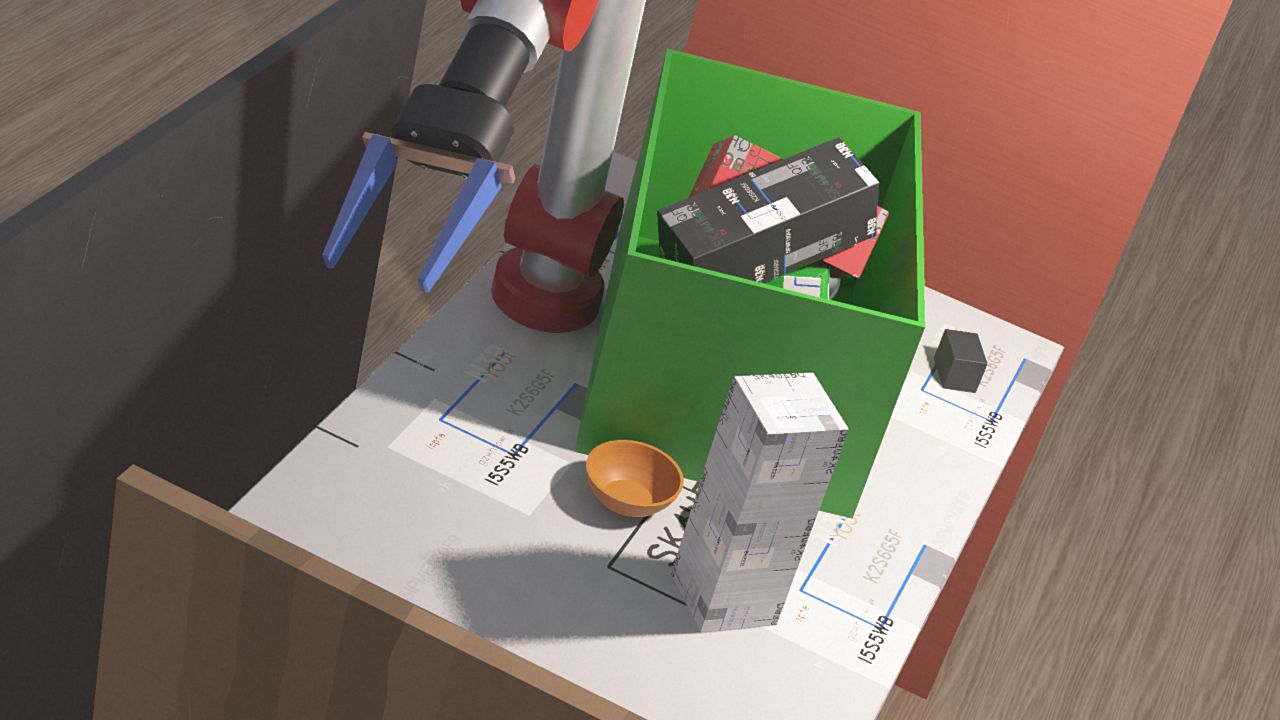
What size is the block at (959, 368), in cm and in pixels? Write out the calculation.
Physical size ≈ 6.1 cm
Edges: (956, 390), (965, 332)
Apparent size = √((965 − 956)² + (390 − 332)²) = 59 px
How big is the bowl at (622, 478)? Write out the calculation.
Physical size ≈ 8.4 cm
Edges: (588, 478), (683, 478)
Apparent size = 683 − 588 = 95 px
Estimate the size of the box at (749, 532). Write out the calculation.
Physical size ≈ 23.2 cm
Edges: (718, 630), (800, 373)
Apparent size = √((800 − 718)² + (630 − 373)²) = 270 px
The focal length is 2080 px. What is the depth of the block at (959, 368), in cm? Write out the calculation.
Depth = focal length × physical size ÷ apparent size = 2080 × 6.1 ÷ 59 = 215.1 cm
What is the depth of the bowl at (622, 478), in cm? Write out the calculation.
Depth = focal length × physical size ÷ apparent size = 2080 × 8.4 ÷ 95 = 183.9 cm
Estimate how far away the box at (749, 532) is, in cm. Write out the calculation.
Depth = focal length × physical size ÷ apparent size = 2080 × 23.2 ÷ 270 = 178.7 cm
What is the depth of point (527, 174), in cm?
197.5
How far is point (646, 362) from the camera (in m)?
1.817
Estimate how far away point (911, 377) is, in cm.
209.6
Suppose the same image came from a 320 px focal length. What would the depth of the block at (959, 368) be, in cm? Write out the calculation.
Depth = focal length × physical size ÷ apparent size = 320 × 6.1 ÷ 59 = 33.1 cm
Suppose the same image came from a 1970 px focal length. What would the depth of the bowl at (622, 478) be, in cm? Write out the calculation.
Depth = focal length × physical size ÷ apparent size = 1970 × 8.4 ÷ 95 = 174.2 cm
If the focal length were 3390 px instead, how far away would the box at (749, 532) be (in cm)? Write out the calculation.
Depth = focal length × physical size ÷ apparent size = 3390 × 23.2 ÷ 270 = 291.3 cm
